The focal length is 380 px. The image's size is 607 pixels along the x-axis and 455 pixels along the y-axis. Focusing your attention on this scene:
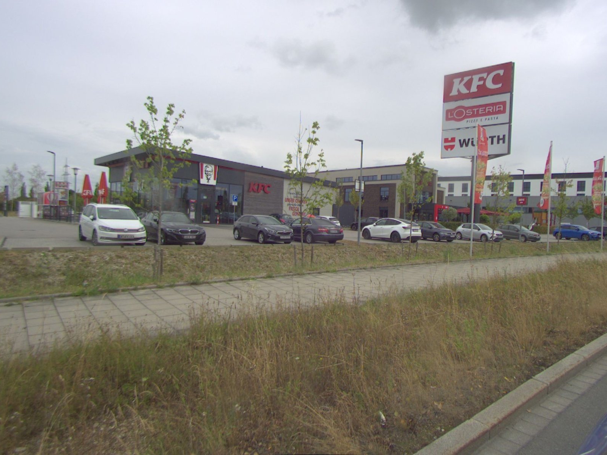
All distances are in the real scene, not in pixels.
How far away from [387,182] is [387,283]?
5016 centimetres

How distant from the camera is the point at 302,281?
7.92 metres

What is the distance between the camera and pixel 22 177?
242 feet

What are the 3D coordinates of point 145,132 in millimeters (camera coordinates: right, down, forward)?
(-4413, -2580, 10730)

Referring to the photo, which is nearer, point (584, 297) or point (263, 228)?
point (584, 297)

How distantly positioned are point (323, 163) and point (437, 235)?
17.5 metres

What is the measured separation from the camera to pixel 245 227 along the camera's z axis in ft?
67.1

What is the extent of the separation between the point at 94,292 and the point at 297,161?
8755 millimetres

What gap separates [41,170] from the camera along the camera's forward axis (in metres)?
73.7

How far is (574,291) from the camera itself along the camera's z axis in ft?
24.0

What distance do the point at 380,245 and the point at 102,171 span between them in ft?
81.9

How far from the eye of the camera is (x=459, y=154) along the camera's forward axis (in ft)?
153

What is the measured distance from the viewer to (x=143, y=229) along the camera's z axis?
50.9ft

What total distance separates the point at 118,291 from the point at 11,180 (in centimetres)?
8298

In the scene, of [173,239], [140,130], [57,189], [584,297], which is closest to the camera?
[584,297]

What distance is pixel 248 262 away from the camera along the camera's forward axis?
619 inches

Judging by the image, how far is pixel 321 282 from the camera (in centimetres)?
789

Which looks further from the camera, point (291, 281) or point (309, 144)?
point (309, 144)

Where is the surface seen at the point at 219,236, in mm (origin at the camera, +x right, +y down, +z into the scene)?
(-4962, 517, 22618)

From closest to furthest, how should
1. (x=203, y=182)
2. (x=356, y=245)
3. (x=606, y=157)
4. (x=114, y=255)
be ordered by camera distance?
(x=114, y=255) → (x=356, y=245) → (x=606, y=157) → (x=203, y=182)

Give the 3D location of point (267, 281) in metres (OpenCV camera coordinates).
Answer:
(-0.72, 1.07, 7.70)

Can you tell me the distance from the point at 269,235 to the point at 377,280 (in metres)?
11.2

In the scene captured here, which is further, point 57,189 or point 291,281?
point 57,189
